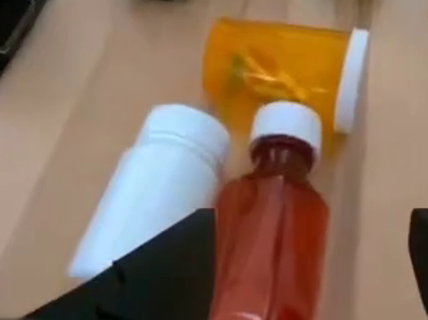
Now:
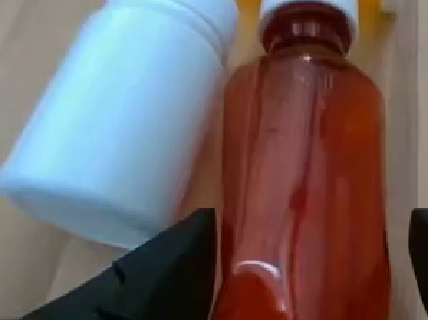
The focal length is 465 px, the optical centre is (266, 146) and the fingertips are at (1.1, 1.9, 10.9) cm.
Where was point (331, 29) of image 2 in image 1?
[298, 155]
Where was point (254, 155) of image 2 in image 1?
[233, 254]
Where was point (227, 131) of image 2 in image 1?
[219, 228]
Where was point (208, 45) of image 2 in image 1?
[208, 166]
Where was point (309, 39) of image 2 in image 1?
[281, 163]
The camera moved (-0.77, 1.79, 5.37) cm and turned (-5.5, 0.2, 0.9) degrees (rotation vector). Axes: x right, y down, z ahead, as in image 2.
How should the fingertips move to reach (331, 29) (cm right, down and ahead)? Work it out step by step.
Same point in image 1: (298, 155)
Lens distortion: small
Without the rotation = (298, 155) rotated by (5.5, -0.2, -0.9) degrees = (296, 110)
Disparity in y = 110 - 29 = 81 px
Pixels from centre = 110 - 146 = -36 px
Depth = (focal length × move down - pixels from centre × move ahead) / disparity = (465 × 1.79 - (-36) × 5.37) / 81 = (832.35 - (-193.32)) / 81 = 1025.67 / 81 = 12.7 cm
Right of the camera = (x - centre x) × depth / focal length = (331 - 266) × 12.7 / 465 = 1.8 cm
Down from the camera = (y - centre y) × depth / focal length = (29 - 146) × 12.7 / 465 = -3.2 cm
From the fingertips = (right, down, depth) - fingertips = (1.8, -3.2, 12.7) - (1.1, 1.9, 10.9) = (0.7, -5.1, 1.8) cm
Between the fingers? no
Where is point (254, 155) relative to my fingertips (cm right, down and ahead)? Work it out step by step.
Same point in image 1: (233, 254)
Lens distortion: small
Without the rotation = (233, 254) rotated by (5.5, -0.2, -0.9) degrees = (233, 208)
Disparity in y = 208 - 155 = 53 px
Pixels from centre = 208 - 146 = 62 px
Depth = (focal length × move down - pixels from centre × move ahead) / disparity = (465 × 1.79 - 62 × 5.37) / 53 = (832.35 - 332.94) / 53 = 499.41 / 53 = 9.4 cm
Right of the camera = (x - centre x) × depth / focal length = (254 - 266) × 9.4 / 465 = -0.2 cm
Down from the camera = (y - centre y) × depth / focal length = (155 - 146) × 9.4 / 465 = 0.2 cm
From the fingertips = (right, down, depth) - fingertips = (-0.2, 0.2, 9.4) - (1.1, 1.9, 10.9) = (-1.3, -1.7, -1.5) cm
Between the fingers? no
